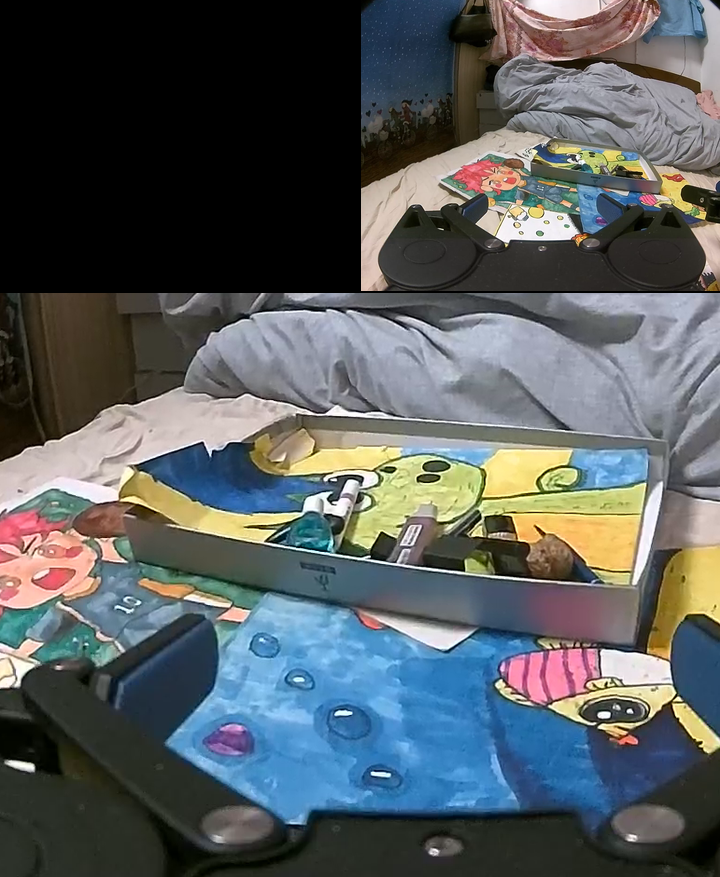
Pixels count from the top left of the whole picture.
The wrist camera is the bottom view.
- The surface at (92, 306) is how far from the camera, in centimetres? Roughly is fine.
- 132 cm
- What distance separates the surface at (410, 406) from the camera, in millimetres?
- 660 mm
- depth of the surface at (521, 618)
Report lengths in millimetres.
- 356 mm
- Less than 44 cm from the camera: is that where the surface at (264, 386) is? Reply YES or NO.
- NO
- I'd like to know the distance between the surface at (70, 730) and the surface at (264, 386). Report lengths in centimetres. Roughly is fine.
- 79 cm
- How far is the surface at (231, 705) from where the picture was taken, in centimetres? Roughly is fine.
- 34 cm
